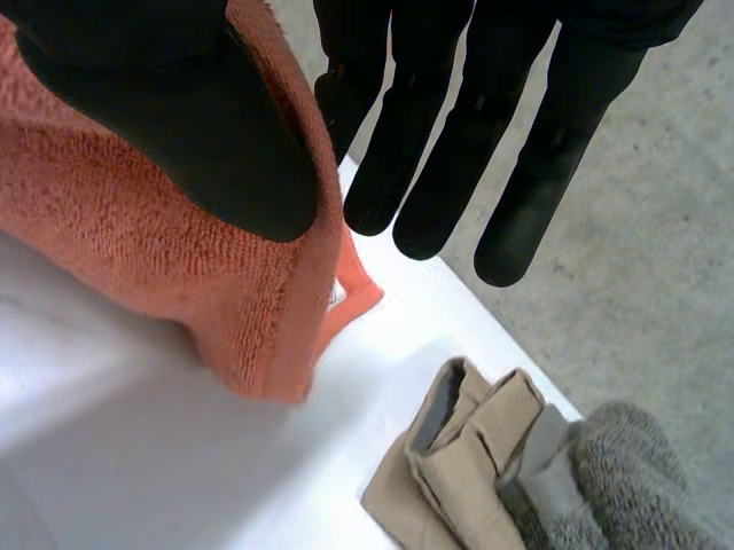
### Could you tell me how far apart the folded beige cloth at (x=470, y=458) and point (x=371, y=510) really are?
~2.3 in

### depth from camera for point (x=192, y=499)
~6.8 in

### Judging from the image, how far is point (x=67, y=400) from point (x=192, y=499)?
~2.4 in

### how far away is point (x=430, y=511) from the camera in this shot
~8.6 in

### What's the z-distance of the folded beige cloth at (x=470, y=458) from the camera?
~8.4 in

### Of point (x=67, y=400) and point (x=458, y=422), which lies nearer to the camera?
point (x=67, y=400)

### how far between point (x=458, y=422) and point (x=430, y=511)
~3.0 in

